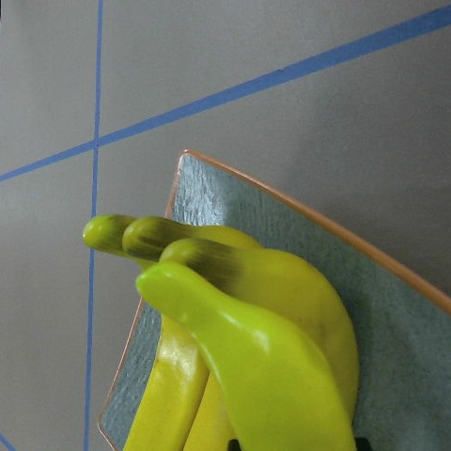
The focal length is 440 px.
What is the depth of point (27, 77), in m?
0.65
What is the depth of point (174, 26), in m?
0.38
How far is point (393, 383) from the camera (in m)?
0.17
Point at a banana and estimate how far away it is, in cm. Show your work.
Pixel: (283, 401)
Endpoints: (217, 381), (298, 328)
Span in the image = sqrt((298 - 217)^2 + (381 - 328)^2) = 97 px
Real span ≈ 2.9 cm
Depth = focal length * real span / span in the image = 440 * 2.9 / 97 = 13.2 cm
